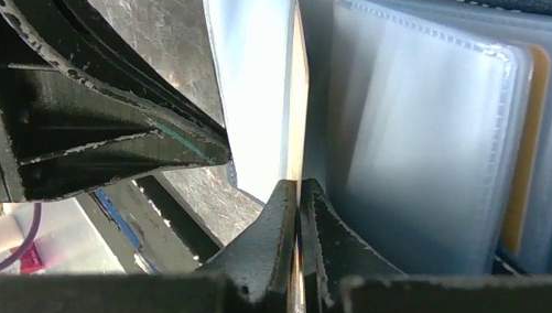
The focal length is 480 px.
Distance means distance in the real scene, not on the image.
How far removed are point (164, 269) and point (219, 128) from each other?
172 mm

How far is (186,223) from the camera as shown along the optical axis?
0.970 ft

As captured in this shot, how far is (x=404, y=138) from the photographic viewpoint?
0.11 m

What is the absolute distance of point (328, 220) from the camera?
4.13 inches

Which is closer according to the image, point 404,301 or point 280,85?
point 404,301

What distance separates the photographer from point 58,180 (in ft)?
0.60

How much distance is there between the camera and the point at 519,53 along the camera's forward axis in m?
0.08

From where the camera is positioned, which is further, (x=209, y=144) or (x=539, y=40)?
(x=209, y=144)

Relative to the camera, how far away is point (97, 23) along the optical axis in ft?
0.55

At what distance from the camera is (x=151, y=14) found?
23.1 centimetres

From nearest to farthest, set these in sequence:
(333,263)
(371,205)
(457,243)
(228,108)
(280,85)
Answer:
(333,263) < (457,243) < (371,205) < (280,85) < (228,108)

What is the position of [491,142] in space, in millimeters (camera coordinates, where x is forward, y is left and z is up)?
(90, -42, 3)

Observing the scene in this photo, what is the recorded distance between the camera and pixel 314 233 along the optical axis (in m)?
0.10

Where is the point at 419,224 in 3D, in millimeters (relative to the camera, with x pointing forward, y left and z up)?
(111, -34, -16)

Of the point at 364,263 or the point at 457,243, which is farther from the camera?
the point at 457,243

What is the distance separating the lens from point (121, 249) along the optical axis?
0.39 meters

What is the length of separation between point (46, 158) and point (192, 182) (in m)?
0.10

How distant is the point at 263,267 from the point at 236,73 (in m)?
0.10

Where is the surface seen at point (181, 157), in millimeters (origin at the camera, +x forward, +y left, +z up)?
(199, 39, 0)

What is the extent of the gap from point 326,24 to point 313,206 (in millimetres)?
47

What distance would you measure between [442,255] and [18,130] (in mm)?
138

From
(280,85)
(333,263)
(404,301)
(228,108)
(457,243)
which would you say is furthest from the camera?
(228,108)

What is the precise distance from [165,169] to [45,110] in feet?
0.17
